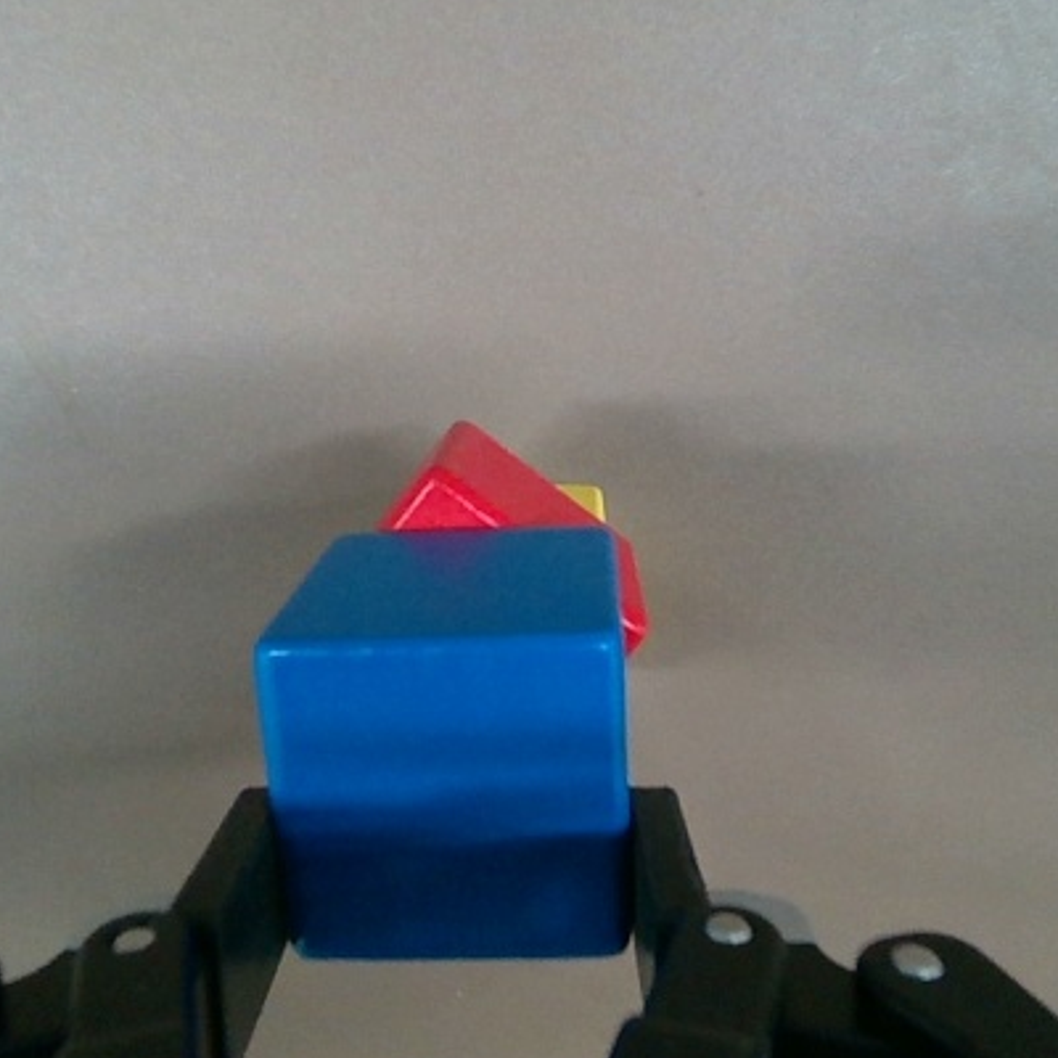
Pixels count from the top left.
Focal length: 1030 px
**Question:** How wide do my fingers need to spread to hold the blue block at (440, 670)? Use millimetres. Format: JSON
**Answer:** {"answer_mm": 51}

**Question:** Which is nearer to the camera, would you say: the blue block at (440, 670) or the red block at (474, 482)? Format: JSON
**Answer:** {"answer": "blue block"}

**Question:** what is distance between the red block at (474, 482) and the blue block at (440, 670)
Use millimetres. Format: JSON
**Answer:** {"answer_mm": 56}

